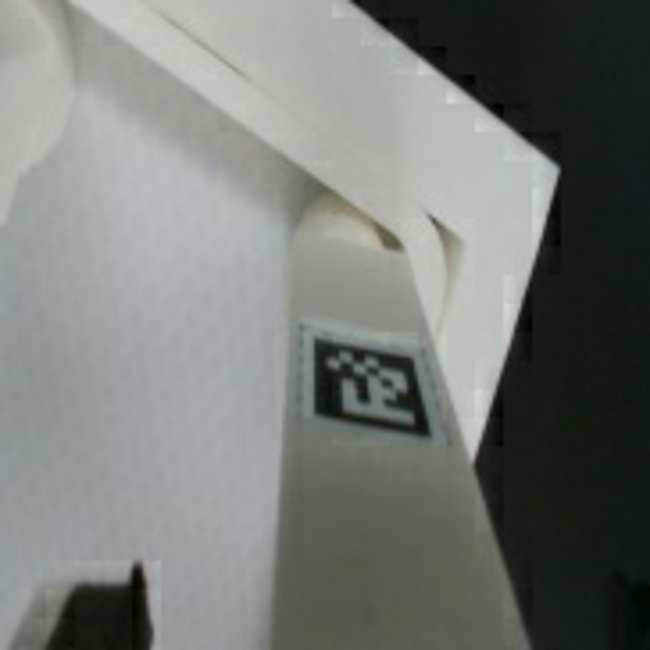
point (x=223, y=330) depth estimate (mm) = 188
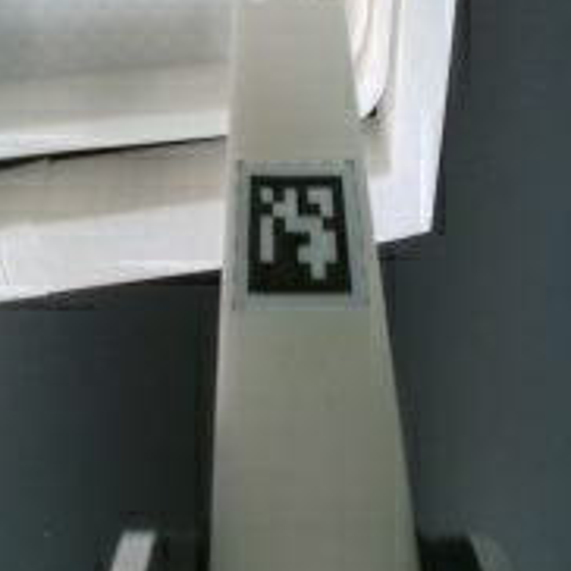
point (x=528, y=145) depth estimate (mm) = 251
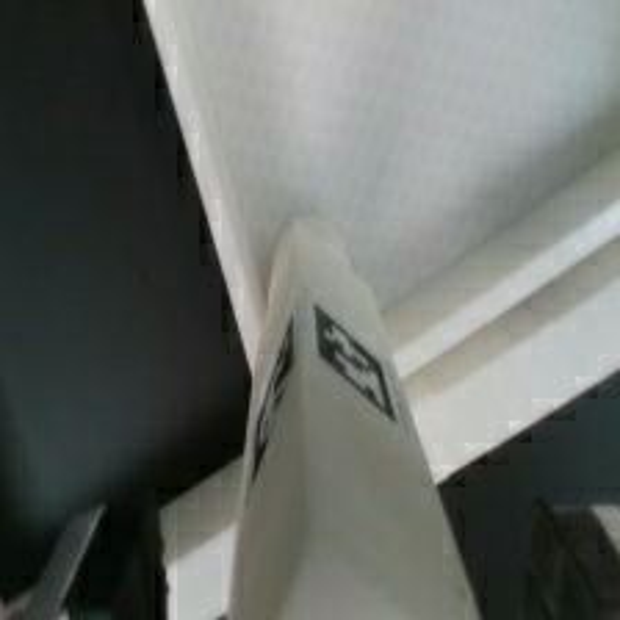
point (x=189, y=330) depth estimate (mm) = 186
